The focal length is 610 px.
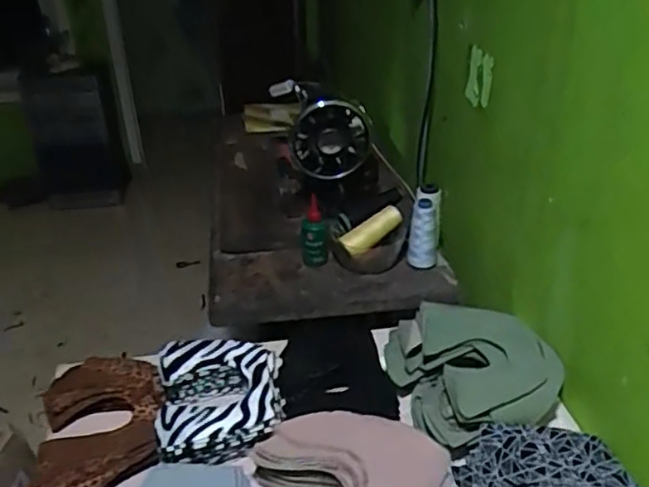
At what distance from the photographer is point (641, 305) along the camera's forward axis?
0.58 metres

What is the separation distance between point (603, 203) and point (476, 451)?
0.29 m

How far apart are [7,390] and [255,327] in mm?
1218

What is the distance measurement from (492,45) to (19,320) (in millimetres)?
1836

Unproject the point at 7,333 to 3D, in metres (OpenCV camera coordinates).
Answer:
(-1.013, 0.287, 1.959)

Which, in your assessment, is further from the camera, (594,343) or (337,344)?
(337,344)

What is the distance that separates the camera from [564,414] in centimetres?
70.6

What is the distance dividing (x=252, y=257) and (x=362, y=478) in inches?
19.29

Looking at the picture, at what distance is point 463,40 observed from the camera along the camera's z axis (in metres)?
0.96

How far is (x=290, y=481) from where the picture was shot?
0.62m

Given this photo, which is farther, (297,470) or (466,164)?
(466,164)

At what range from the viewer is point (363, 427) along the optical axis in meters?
0.64

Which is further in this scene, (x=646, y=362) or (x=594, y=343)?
(x=594, y=343)

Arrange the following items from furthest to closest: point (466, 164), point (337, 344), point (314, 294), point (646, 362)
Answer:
point (466, 164) → point (314, 294) → point (337, 344) → point (646, 362)

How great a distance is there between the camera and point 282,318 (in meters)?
0.90

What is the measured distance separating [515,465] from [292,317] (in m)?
0.39

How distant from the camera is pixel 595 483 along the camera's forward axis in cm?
60.1

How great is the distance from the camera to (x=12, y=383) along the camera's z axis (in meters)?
1.78

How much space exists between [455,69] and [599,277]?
46.7cm

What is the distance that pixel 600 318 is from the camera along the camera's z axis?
65.3cm

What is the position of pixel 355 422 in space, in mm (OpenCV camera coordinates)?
(32, 187, 640)

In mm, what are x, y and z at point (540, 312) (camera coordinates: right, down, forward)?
(272, 87, 772)

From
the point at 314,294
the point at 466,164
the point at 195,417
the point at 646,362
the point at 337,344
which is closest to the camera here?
the point at 646,362
